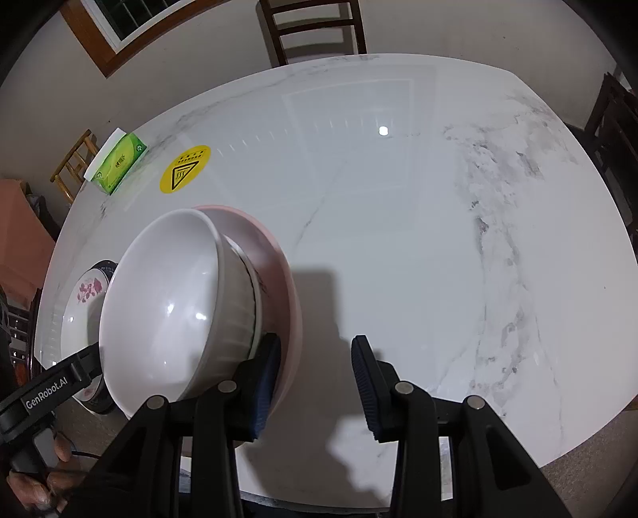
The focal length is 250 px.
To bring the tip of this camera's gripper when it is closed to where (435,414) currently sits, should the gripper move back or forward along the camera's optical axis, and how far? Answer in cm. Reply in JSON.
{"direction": "back", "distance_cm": 6.8}

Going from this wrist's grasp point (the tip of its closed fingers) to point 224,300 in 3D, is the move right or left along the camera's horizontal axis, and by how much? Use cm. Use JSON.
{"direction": "left", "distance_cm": 3.7}

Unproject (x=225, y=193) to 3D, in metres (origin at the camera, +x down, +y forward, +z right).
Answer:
(-0.096, 0.261, -0.104)

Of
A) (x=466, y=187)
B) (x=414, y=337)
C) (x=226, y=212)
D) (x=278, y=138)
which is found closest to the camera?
(x=226, y=212)

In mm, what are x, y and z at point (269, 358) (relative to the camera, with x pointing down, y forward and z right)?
(34, 96, -19)

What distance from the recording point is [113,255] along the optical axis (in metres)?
0.28

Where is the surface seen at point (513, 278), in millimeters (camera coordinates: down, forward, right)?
(2, 160, 170)

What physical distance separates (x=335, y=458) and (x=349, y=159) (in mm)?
276

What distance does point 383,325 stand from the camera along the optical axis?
0.17 m

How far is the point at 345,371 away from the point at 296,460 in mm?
82

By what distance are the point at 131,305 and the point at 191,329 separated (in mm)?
49

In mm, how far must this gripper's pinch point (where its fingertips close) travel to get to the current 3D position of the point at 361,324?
59

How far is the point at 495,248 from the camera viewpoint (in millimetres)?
173

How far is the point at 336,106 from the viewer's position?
286 millimetres

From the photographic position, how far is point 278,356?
0.11 m

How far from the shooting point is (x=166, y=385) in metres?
0.13

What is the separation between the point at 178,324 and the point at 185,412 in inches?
4.10

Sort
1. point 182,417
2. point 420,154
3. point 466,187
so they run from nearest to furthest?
point 182,417 → point 466,187 → point 420,154

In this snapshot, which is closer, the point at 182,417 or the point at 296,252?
the point at 182,417

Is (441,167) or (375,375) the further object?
(441,167)

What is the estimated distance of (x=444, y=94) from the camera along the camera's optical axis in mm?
265

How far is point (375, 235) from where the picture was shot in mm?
201

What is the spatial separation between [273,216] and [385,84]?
303mm

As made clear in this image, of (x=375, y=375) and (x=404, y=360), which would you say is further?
(x=404, y=360)

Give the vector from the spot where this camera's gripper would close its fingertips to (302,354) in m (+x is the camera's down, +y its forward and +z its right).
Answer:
(0.023, 0.049, -0.010)

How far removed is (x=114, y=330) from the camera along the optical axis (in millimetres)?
123

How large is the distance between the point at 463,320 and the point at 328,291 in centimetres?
11.0
